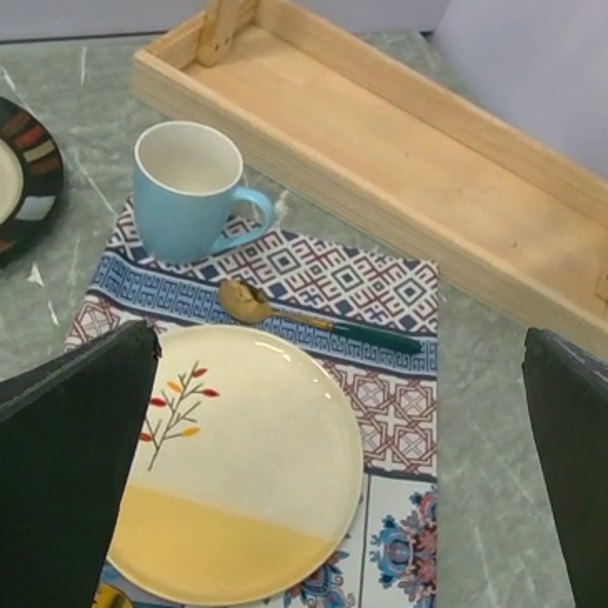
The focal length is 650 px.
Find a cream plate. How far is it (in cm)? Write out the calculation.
Location: (245, 475)
Edge pixels: (215, 605), (280, 339)
Apparent size = √((280 − 215)² + (605 − 339)²) = 274 px
Actual size ≈ 20.1 cm
Depth = focal length × actual size / apparent size = 650 × 20.1 / 274 = 47.7 cm
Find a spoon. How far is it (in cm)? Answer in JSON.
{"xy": [245, 304], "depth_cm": 54.4}
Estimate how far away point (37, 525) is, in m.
0.096
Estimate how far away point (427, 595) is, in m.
0.461
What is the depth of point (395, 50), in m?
0.919
